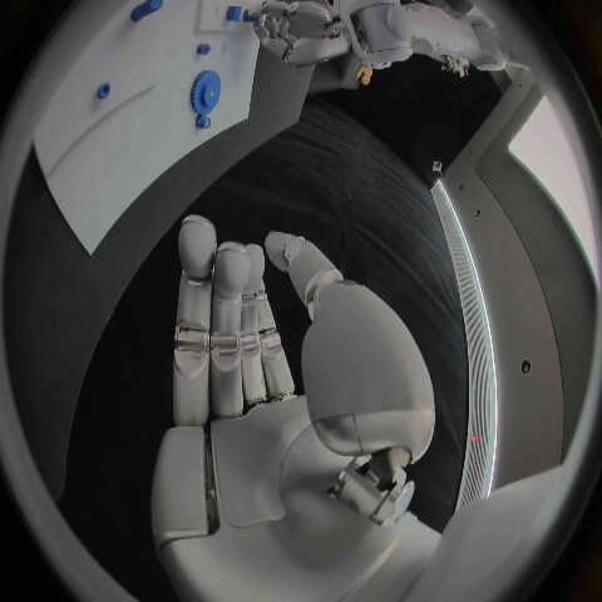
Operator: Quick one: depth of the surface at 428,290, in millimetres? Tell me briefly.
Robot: Along the camera's viewing axis, the surface at 428,290 is 1053 mm out.
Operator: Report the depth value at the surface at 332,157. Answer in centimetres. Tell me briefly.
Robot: The distance between the lens and the surface at 332,157 is 128.1 cm.
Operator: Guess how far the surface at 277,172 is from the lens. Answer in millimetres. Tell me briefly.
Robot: The surface at 277,172 has a depth from the camera of 1002 mm.
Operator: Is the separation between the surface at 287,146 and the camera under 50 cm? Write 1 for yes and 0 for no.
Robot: 0
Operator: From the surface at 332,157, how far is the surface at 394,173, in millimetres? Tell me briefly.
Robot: The surface at 332,157 and the surface at 394,173 sit about 1018 mm from each other.
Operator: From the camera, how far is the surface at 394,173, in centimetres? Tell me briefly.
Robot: The surface at 394,173 appears at a camera distance of 168.0 cm.
